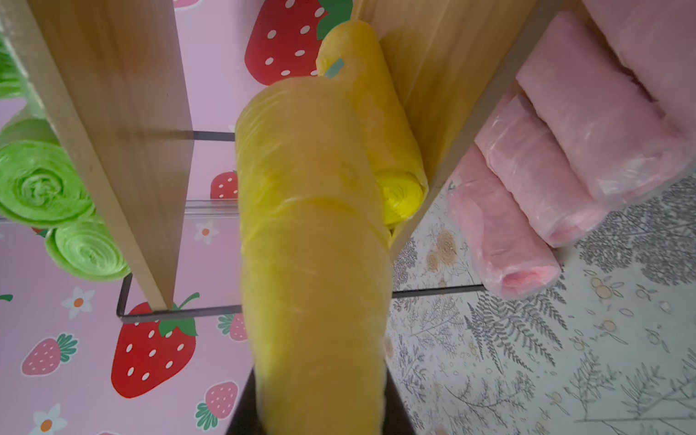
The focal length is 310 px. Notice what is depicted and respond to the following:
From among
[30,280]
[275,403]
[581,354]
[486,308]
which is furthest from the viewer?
[30,280]

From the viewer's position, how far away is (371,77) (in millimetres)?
188

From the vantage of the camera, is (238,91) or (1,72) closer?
(1,72)

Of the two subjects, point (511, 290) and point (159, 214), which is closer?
point (159, 214)

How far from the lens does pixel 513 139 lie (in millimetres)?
273

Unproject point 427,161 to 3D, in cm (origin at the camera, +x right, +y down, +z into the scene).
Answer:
(4.5, -3.1, 18.2)

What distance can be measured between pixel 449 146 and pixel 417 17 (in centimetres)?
8.1

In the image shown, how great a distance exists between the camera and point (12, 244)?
0.64 meters

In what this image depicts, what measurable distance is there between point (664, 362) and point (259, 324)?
0.30 meters

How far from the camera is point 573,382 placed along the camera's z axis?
0.990 ft

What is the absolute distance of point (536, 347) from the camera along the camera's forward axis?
0.34 m

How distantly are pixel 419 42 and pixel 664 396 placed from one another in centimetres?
28.1

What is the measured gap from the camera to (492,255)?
284 millimetres

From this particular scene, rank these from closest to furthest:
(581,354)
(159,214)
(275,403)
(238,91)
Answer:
(275,403) < (159,214) < (581,354) < (238,91)

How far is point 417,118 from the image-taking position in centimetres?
18.8

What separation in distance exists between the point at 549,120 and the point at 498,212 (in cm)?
8.0

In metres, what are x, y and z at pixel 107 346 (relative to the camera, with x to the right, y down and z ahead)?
(-0.524, 0.262, 0.635)

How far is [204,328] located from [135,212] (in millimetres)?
642

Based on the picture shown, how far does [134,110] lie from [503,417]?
0.45m

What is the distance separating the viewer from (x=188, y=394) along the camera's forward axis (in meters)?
0.65

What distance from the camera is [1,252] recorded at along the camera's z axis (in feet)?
2.06

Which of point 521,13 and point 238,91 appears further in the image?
point 238,91

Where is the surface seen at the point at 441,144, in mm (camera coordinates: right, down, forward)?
(49, -37, 168)
